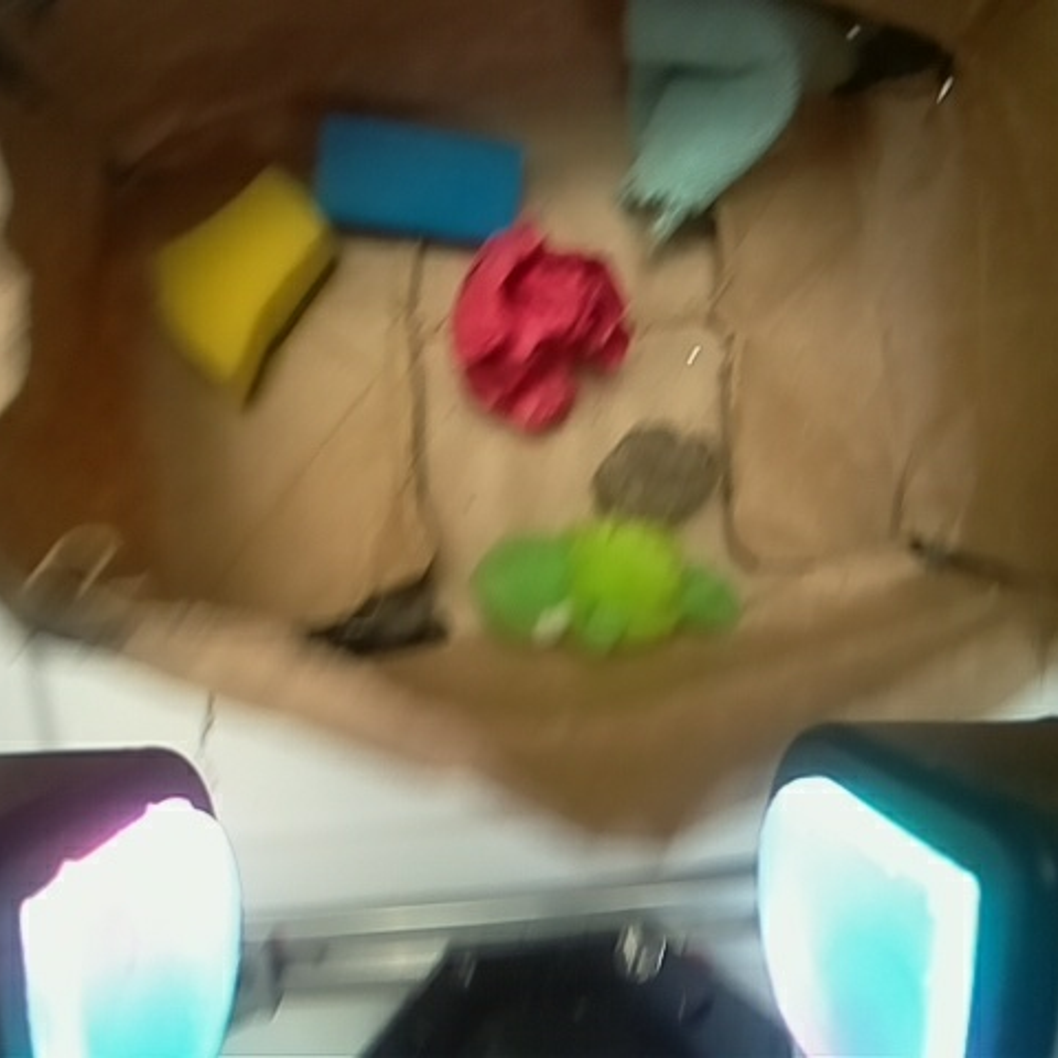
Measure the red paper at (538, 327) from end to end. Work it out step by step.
True span ≈ 5.2 cm
Endpoints: (491, 413), (581, 251)
Apparent span = √((581 − 491)² + (413 − 251)²) = 185 px
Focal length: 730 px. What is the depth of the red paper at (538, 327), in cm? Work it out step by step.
Distance = focal length × true span / apparent span = 730 × 5.2 / 185 = 20.5 cm
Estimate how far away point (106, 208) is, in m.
0.221
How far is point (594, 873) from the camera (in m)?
0.235
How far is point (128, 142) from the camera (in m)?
0.208
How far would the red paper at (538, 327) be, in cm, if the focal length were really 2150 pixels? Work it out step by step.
Distance = focal length × true span / apparent span = 2150 × 5.2 / 185 = 60.4 cm
